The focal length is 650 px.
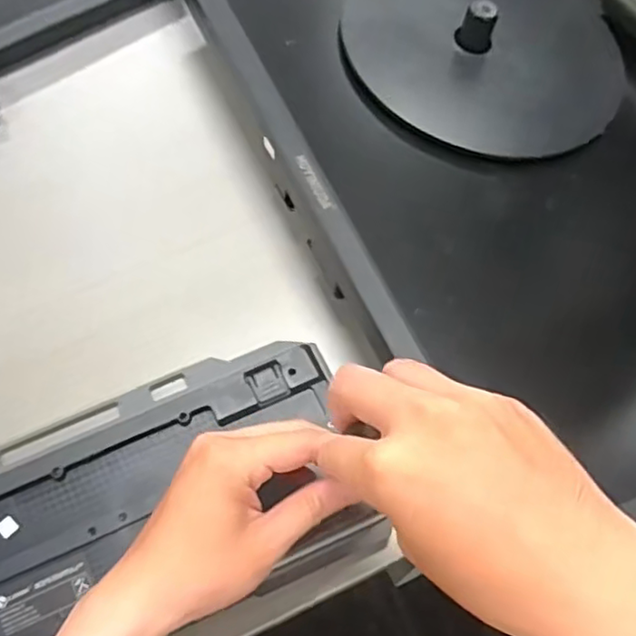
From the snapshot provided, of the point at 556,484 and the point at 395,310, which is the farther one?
the point at 395,310

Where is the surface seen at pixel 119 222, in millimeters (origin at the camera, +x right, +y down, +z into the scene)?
(-150, -62, 526)

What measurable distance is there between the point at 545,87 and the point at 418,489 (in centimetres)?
39.0

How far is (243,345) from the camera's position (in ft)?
1.544

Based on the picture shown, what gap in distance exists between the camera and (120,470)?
0.398 m

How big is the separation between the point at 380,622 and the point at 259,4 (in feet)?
2.982

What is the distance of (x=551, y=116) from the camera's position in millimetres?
509

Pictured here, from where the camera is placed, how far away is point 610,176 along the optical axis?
0.500 meters

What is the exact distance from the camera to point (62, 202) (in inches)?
20.95

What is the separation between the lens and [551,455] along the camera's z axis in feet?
0.757

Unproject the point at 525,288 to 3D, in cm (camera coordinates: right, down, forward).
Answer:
(13.6, -1.2, 43.9)

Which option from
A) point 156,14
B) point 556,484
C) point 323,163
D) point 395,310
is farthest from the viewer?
point 156,14

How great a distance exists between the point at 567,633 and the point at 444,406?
0.089 meters

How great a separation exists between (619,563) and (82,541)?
305 mm

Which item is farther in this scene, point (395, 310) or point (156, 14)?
point (156, 14)

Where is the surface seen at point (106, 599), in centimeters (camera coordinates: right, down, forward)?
(-10.3, 13.9, 29.4)

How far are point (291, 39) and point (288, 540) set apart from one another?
0.365 metres

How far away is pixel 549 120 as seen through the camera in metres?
0.507

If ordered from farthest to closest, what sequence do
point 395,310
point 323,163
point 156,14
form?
point 156,14 > point 323,163 > point 395,310

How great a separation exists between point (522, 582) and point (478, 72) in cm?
40.3

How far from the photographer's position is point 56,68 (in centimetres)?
59.9

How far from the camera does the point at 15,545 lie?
37.7 centimetres

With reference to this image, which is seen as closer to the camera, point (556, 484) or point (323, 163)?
point (556, 484)
